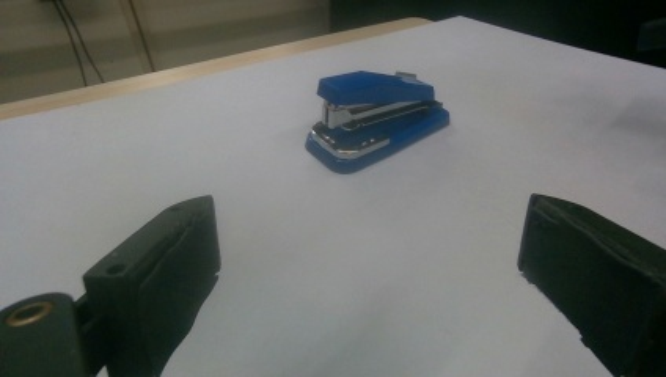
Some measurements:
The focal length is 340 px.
Distance of the point at [321, 178] from camera < 500 mm?
Answer: Yes.
Tell me the depth offset from the point at [472, 352] to the point at [22, 102]. (in millimeters) Answer in a sentence.
Answer: In this image, the point at [22, 102] is behind the point at [472, 352] by roughly 220 mm.
distance from the point at [338, 288] to the point at [171, 190] in millimeters? Answer in a sentence.
Answer: Between the point at [338, 288] and the point at [171, 190], the distance is 141 mm.
What's farther from the viewpoint: the point at [630, 63] or the point at [338, 288]? Answer in a sentence.
Answer: Of the two, the point at [630, 63] and the point at [338, 288], the farther is the point at [630, 63].
which one is more distant the point at [157, 332] or the point at [171, 190]
Answer in a sentence.
Answer: Between the point at [157, 332] and the point at [171, 190], the object deeper in the scene is the point at [171, 190].
